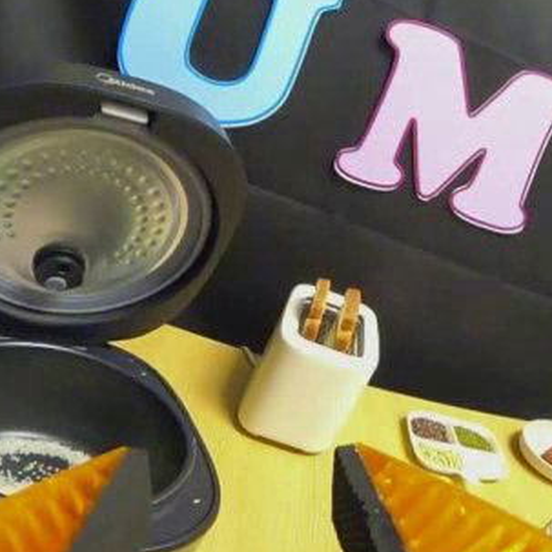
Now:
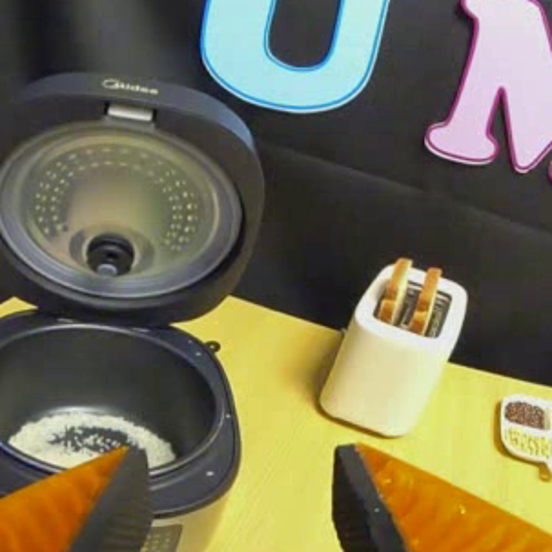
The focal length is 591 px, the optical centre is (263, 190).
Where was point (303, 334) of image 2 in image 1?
[206, 352]
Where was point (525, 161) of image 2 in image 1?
[428, 189]
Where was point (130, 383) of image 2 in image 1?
[71, 406]
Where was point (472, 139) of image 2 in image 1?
[380, 165]
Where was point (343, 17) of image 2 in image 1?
[268, 34]
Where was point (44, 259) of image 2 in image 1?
out of view
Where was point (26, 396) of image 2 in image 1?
out of view
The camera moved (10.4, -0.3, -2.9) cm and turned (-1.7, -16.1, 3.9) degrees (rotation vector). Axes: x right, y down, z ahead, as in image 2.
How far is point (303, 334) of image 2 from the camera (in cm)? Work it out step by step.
Match in image 1: (206, 352)
Lens distortion: too large to triangulate
Depth by eye ≈ 87.3 cm
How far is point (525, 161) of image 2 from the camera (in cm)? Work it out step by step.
Match in image 1: (428, 189)
Lens distortion: too large to triangulate
Depth by eye ≈ 84.3 cm
